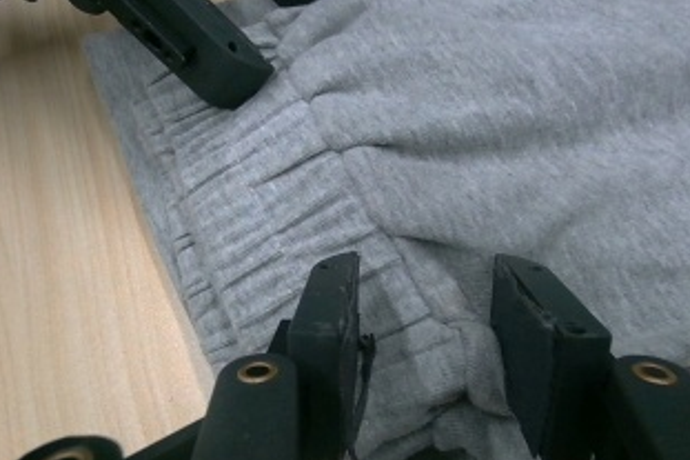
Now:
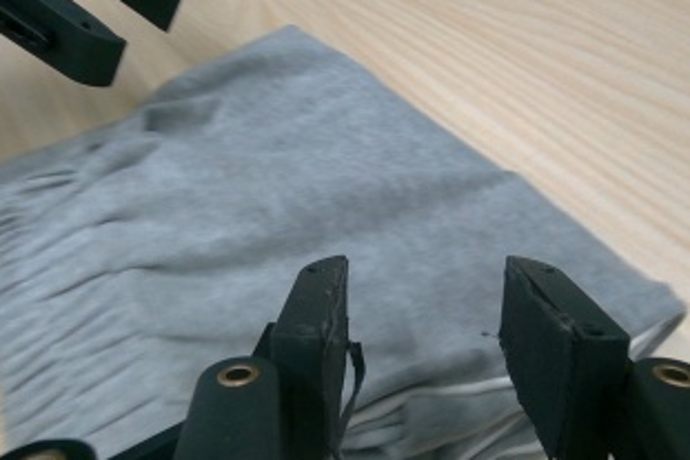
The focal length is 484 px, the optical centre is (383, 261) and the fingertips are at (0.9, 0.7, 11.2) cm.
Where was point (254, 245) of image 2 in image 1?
[515, 125]
